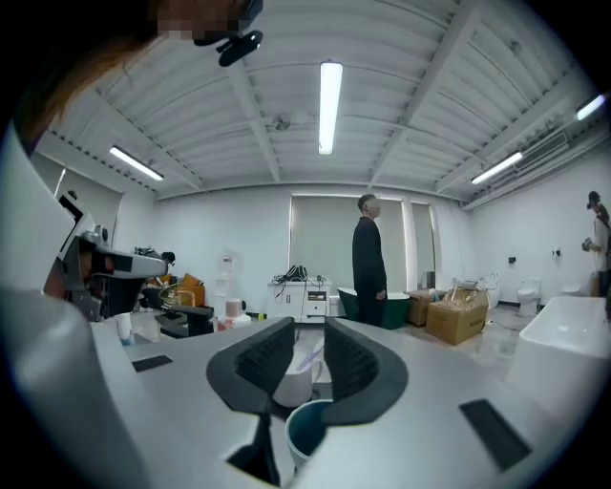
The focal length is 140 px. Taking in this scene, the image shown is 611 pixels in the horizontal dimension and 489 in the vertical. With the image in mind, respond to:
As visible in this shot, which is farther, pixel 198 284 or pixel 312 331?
pixel 198 284

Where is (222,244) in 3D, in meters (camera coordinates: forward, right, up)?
(3.243, -2.053, 0.032)

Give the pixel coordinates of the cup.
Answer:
[308,433]

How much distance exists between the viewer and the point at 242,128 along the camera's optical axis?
183.5cm

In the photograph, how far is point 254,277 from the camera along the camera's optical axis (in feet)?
10.361

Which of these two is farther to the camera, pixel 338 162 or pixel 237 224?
pixel 237 224

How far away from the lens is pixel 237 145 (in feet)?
7.181

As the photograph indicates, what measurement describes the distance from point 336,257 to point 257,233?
1.937 m

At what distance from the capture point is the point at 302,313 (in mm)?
2408

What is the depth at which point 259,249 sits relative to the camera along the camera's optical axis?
3.241 metres

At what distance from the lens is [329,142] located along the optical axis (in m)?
1.769

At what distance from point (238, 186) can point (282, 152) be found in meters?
1.441

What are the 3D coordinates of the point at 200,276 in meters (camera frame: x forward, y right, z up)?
(3.148, -2.688, -0.792)

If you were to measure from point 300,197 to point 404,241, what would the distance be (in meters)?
2.879

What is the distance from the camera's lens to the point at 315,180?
10.097 feet

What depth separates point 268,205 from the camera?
335.5cm

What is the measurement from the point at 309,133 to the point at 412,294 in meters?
3.471

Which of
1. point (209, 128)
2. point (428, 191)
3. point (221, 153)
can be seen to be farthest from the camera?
point (428, 191)
